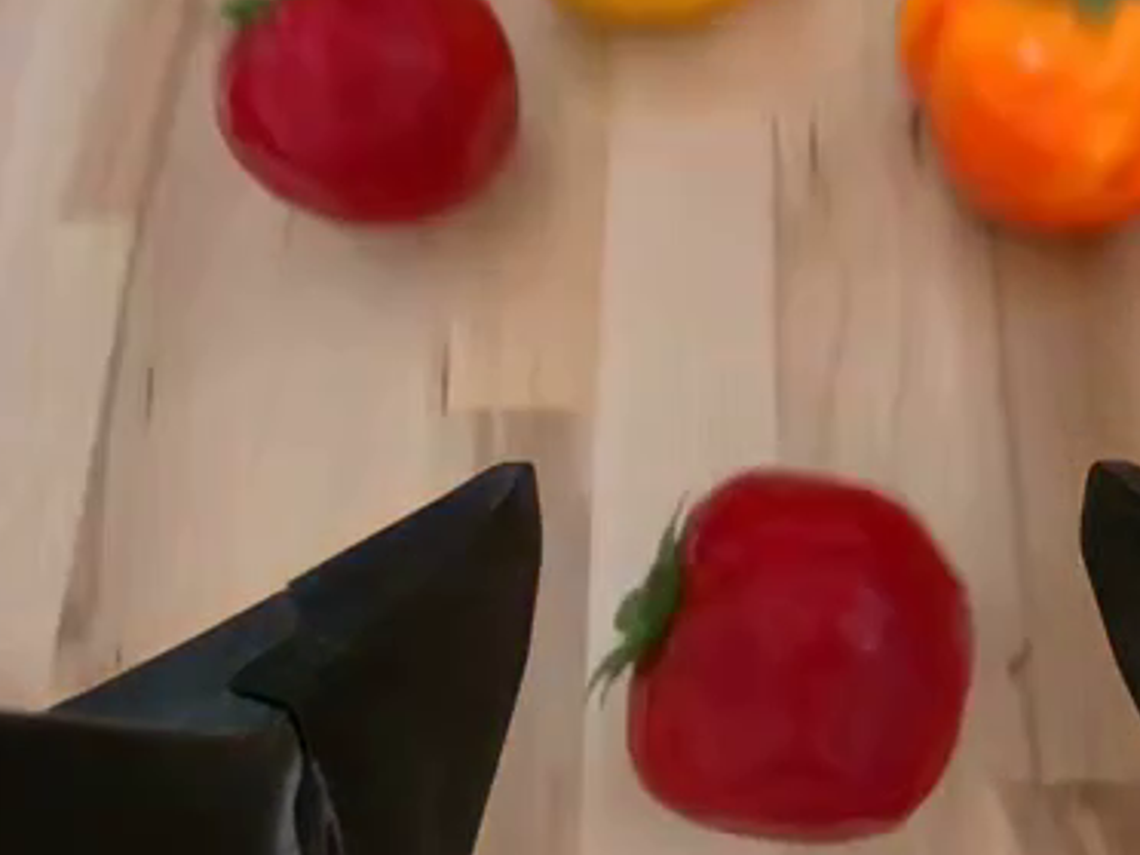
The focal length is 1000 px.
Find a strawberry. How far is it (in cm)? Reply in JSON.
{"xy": [786, 654], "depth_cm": 16.3}
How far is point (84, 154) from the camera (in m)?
0.282
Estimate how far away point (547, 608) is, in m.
0.231
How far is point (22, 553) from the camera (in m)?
0.248
